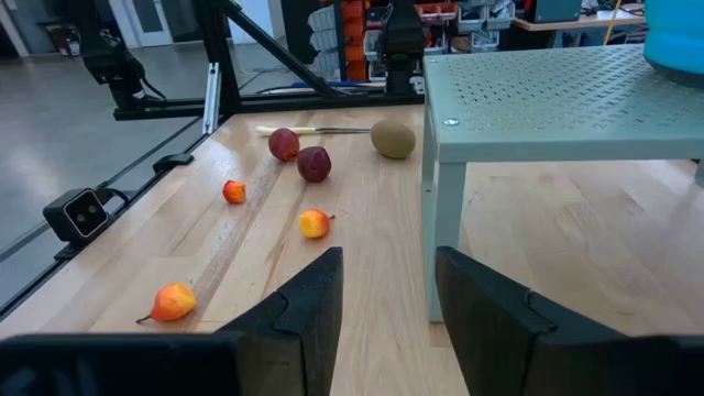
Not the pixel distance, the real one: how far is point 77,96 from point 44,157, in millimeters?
1887 millimeters
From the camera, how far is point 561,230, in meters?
0.359 meters
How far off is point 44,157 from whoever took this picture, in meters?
2.560 meters
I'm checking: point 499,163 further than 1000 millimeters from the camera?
No
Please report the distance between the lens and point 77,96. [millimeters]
3990 millimeters
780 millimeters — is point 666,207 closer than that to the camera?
Yes
